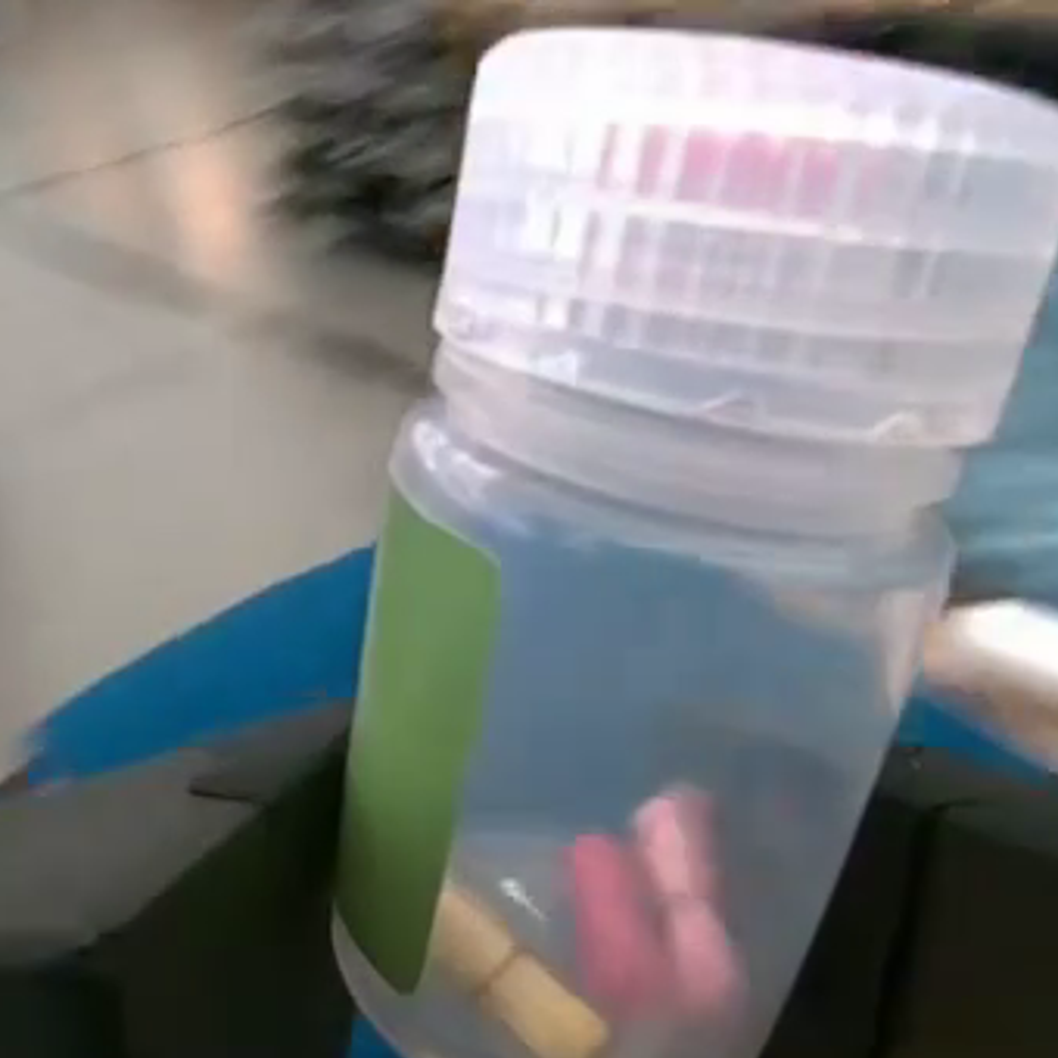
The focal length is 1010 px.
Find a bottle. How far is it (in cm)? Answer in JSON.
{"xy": [760, 216], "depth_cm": 6.0}
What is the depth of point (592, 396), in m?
0.065
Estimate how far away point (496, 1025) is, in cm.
8.0
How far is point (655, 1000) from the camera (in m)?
0.077
